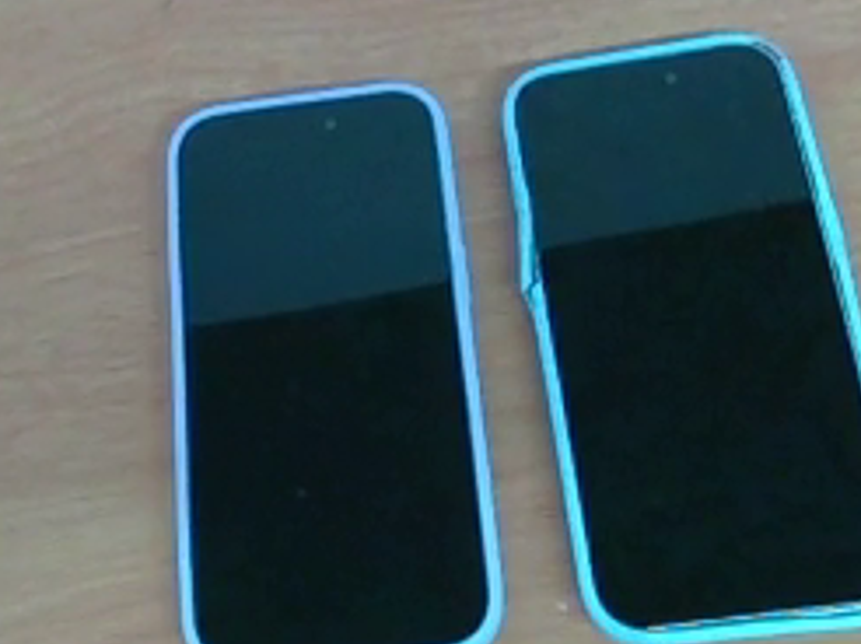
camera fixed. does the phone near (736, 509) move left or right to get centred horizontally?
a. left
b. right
a
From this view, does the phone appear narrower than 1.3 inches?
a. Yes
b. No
b
